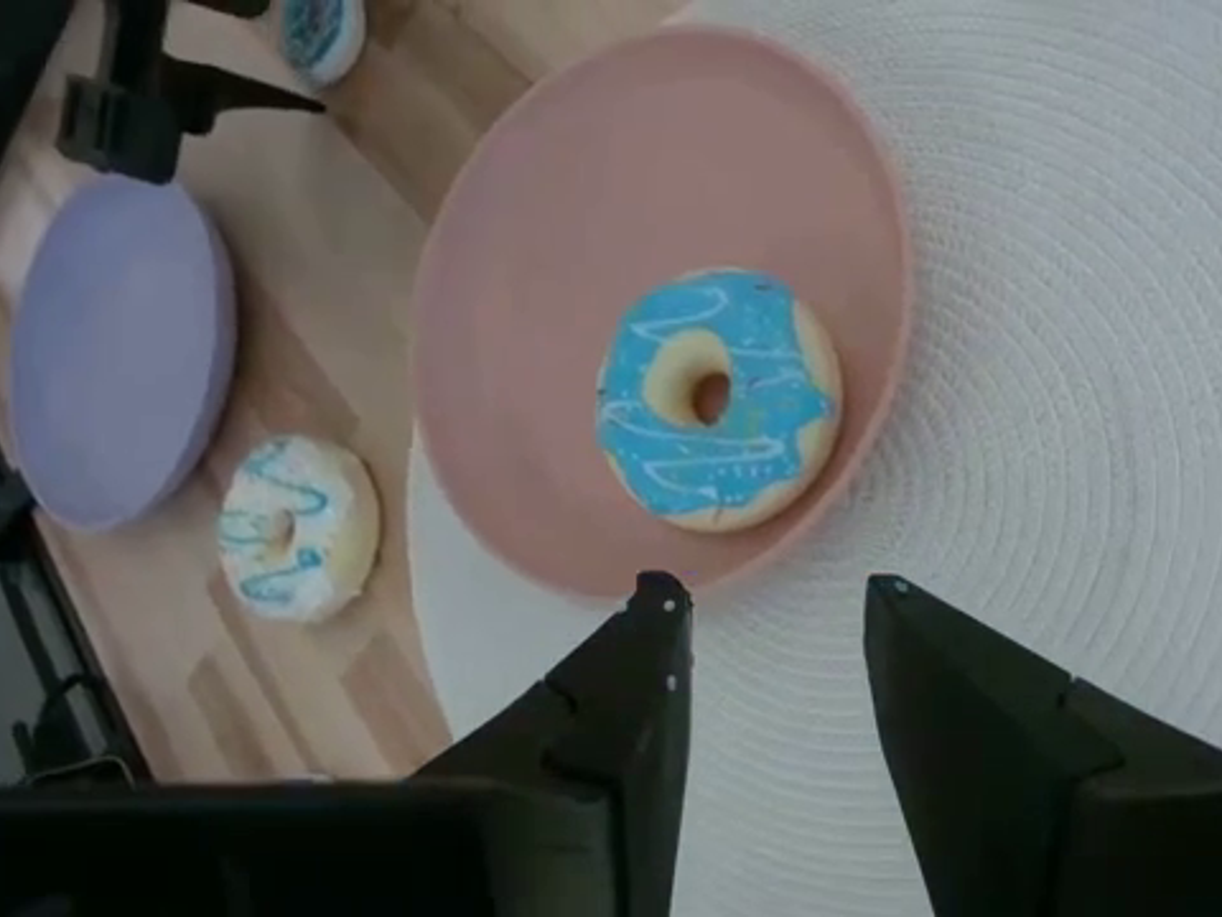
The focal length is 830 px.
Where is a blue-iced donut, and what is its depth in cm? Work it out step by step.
Position in the image: (716, 472)
Edge pixels: (717, 271), (717, 531)
Size in the image = 531 - 271 = 260 px
Real size ≈ 7.9 cm
Depth = focal length · real size / size in the image = 830 · 7.9 / 260 = 25.2 cm
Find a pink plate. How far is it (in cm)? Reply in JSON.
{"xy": [683, 161], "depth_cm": 29.6}
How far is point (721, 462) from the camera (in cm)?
24.9
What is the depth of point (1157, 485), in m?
0.22
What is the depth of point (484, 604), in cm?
32.9
